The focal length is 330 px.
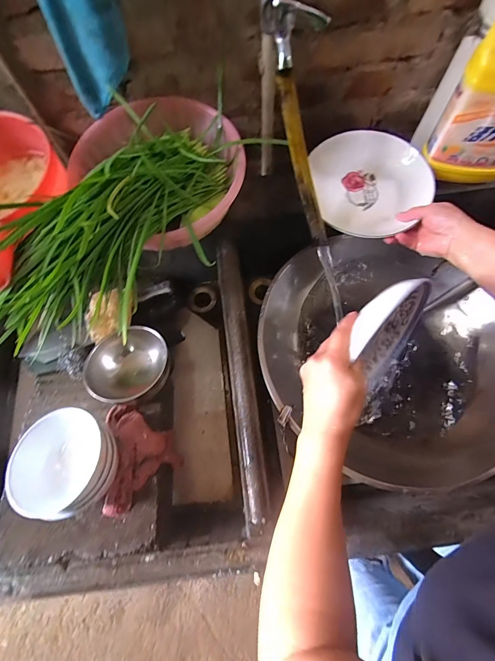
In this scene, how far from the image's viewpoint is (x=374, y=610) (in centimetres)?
49.3

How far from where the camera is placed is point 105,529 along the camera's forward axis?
40.3cm

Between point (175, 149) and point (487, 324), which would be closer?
point (175, 149)

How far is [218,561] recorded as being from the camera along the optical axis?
37.2 centimetres

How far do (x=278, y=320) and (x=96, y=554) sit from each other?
16.60 inches

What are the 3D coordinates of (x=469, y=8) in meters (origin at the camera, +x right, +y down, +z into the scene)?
(0.351, -0.509, 0.518)

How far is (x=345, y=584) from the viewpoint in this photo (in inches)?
11.00

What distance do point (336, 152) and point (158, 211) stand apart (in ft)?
1.020

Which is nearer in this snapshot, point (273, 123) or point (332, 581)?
point (332, 581)

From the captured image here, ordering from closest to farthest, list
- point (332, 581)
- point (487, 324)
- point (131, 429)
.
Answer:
point (332, 581)
point (131, 429)
point (487, 324)

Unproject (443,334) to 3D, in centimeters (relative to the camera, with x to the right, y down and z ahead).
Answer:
(35.5, 0.6, 60.5)

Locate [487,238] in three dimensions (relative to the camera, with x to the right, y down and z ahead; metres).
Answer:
(0.306, -0.117, 0.424)

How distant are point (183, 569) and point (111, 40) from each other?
2.141 ft

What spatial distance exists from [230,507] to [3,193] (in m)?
0.624

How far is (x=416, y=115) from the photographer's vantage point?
0.669 metres

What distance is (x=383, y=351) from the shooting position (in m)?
0.503

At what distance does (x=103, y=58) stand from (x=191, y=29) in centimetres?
12.9

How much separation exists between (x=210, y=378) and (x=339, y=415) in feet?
1.085

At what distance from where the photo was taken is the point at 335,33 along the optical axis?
0.495m

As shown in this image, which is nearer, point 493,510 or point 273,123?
point 493,510

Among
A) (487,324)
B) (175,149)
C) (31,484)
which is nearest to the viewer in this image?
(31,484)

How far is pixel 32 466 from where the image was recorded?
36.8 cm

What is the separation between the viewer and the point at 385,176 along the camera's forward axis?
0.546 metres
